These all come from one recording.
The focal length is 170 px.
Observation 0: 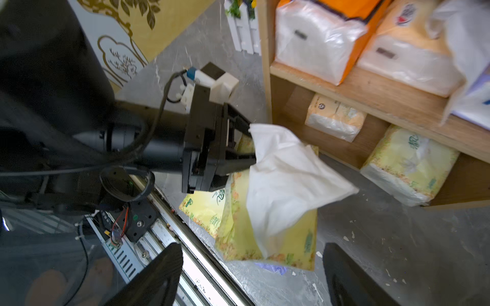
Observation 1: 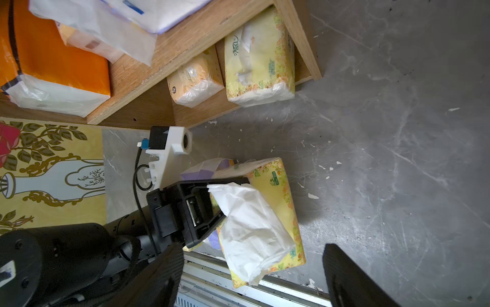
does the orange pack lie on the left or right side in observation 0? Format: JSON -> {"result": "right"}
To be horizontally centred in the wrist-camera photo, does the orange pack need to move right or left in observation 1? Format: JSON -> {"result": "right"}
